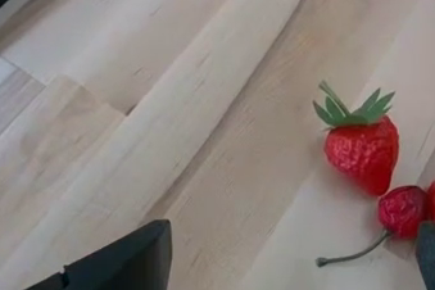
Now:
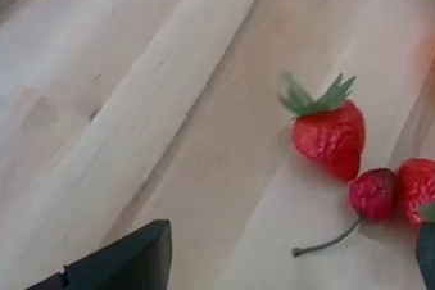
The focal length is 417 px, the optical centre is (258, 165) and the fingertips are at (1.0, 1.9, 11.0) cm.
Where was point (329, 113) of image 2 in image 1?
[365, 127]
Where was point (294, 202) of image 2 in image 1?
[322, 212]
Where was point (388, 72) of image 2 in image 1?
[424, 90]
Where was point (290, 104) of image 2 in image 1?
[325, 115]
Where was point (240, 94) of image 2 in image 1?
[277, 100]
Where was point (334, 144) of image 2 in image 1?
[368, 158]
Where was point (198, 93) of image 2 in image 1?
[235, 95]
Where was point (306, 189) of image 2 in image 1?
[335, 200]
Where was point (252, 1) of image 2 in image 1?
[293, 9]
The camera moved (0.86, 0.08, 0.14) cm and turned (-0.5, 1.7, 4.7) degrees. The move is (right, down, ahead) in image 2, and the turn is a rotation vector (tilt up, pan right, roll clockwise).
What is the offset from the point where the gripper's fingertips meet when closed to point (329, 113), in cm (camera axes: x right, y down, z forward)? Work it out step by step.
Match in image 1: (365, 127)
Lens distortion: small
Without the rotation = (365, 127) rotated by (0.5, -1.7, -4.7) degrees = (348, 116)
Disparity in x = 348 - 329 = 19 px
Pixels from centre = 348 - 258 = 90 px
Depth = (focal length · move right - pixels from centre · move ahead) / disparity = (417 · 0.86 - 90 · 0.14) / 19 = (358.62 - 12.6) / 19 = 346.02 / 19 = 18.2 cm
Right of the camera = (x - centre x) · depth / focal length = (329 - 258) · 18.2 / 417 = 3.1 cm
Down from the camera = (y - centre y) · depth / focal length = (113 - 165) · 18.2 / 417 = -2.3 cm
From the fingertips = (right, down, depth) - fingertips = (3.1, -2.3, 18.2) - (1.0, 1.9, 11.0) = (2.1, -4.2, 7.2) cm
Is that point where the fingertips would close? no
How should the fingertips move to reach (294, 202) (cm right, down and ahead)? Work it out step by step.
Match in image 1: (322, 212)
Lens distortion: small
Without the rotation = (322, 212) rotated by (0.5, -1.7, -4.7) degrees = (313, 203)
Disparity in x = 313 - 294 = 19 px
Pixels from centre = 313 - 258 = 55 px
Depth = (focal length · move right - pixels from centre · move ahead) / disparity = (417 · 0.86 - 55 · 0.14) / 19 = (358.62 - 7.7) / 19 = 350.92 / 19 = 18.5 cm
Right of the camera = (x - centre x) · depth / focal length = (294 - 258) · 18.5 / 417 = 1.6 cm
Down from the camera = (y - centre y) · depth / focal length = (202 - 165) · 18.5 / 417 = 1.6 cm
From the fingertips = (right, down, depth) - fingertips = (1.6, 1.6, 18.5) - (1.0, 1.9, 11.0) = (0.6, -0.3, 7.5) cm
Is that point where the fingertips would close? no
